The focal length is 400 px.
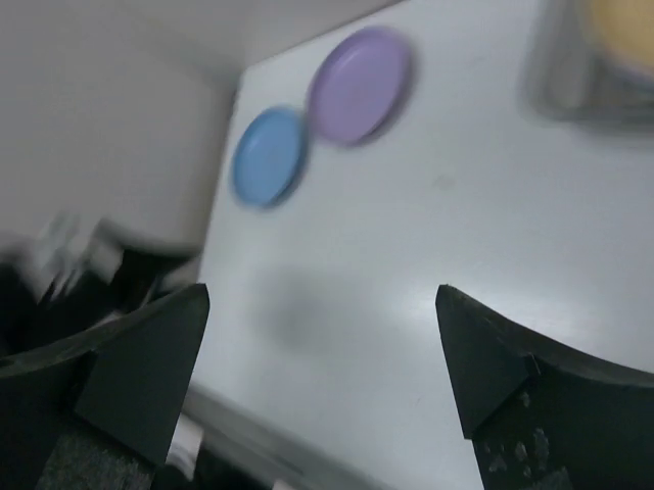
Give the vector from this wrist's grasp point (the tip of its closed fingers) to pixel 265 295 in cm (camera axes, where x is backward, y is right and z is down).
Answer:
(-55.3, -11.8, 7.4)

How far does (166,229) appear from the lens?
0.867m

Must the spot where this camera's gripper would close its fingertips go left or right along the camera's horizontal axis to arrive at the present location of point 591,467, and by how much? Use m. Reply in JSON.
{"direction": "right", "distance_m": 0.047}

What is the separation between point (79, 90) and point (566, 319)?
0.868m

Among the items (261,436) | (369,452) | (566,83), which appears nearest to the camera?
(566,83)

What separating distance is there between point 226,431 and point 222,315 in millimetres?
206

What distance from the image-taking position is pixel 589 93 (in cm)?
41.7

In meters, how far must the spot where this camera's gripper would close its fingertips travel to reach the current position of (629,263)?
0.350

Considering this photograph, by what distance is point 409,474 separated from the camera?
466 mm

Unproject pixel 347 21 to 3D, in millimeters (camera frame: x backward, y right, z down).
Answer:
(-706, 21, -391)

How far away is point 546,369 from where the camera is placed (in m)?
0.074

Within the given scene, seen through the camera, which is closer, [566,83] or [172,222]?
[566,83]

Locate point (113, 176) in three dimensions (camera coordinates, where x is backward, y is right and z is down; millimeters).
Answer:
(-790, -441, -131)

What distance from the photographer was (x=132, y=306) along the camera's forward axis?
0.472m

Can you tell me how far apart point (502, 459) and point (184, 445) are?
82.6 centimetres

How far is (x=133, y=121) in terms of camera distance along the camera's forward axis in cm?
81.3

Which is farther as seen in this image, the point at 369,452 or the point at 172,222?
the point at 172,222

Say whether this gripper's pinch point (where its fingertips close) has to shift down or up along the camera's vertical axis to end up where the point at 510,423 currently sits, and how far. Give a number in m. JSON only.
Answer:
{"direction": "down", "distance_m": 0.020}

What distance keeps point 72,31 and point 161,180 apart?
30.8 cm

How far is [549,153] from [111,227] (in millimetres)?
766

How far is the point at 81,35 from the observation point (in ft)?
2.438

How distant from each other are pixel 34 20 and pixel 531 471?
94.0 centimetres

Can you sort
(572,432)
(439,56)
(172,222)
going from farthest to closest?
(172,222) → (439,56) → (572,432)

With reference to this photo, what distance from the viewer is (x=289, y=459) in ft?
1.949

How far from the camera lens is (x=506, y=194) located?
1.492 feet

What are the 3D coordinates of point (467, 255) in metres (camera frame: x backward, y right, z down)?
(-0.471, 0.154, 0.016)

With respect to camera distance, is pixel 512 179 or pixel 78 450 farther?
pixel 512 179
